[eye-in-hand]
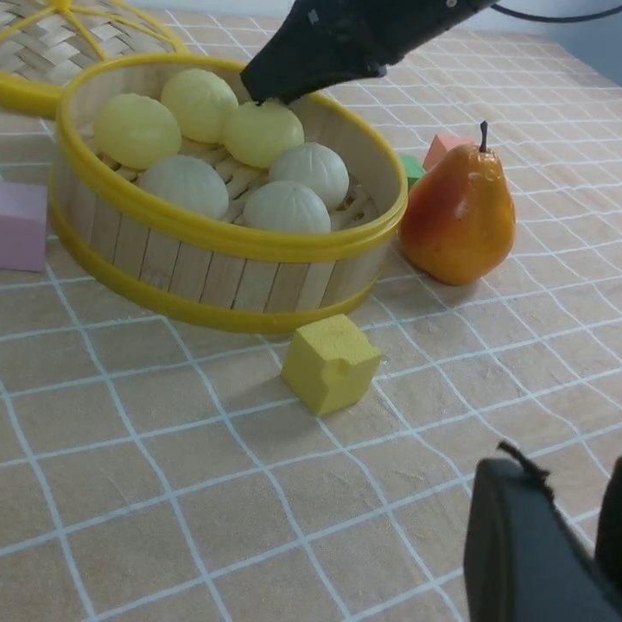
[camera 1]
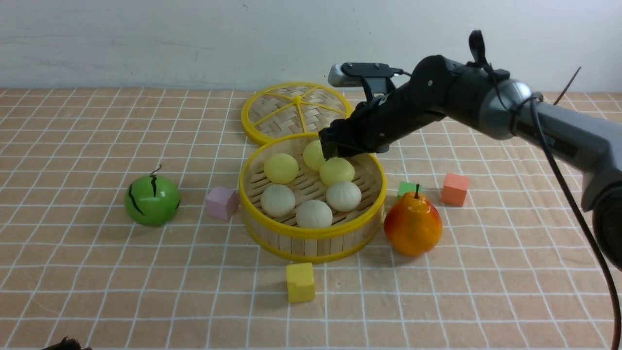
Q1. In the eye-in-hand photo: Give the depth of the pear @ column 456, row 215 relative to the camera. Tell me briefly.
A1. About 19.7 inches.

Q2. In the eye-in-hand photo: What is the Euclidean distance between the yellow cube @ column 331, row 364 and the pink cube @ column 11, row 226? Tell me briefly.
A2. 7.2 inches or so.

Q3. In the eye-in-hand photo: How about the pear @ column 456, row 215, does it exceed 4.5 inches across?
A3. nope

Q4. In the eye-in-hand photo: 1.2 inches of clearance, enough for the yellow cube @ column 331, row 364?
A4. nope

